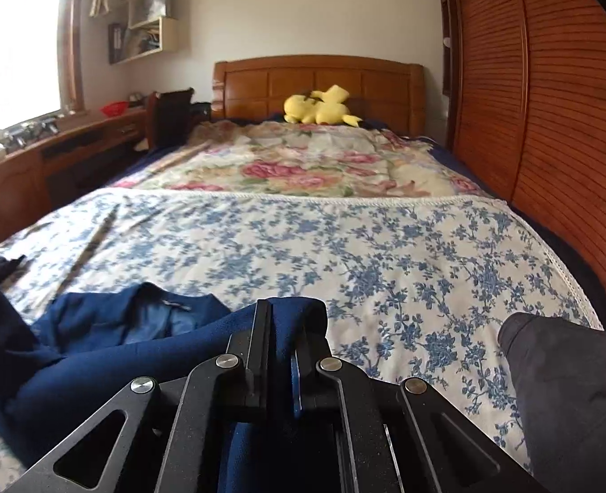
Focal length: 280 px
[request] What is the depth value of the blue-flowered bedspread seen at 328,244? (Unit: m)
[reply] Approximately 0.55 m.
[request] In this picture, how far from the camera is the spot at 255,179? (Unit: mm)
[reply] Its depth is about 902 mm.
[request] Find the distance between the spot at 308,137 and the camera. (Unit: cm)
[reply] The spot at 308,137 sits about 140 cm away.
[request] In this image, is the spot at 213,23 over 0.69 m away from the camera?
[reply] Yes.
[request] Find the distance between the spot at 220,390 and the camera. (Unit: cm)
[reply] Around 7 cm.
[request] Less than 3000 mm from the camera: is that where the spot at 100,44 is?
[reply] Yes.
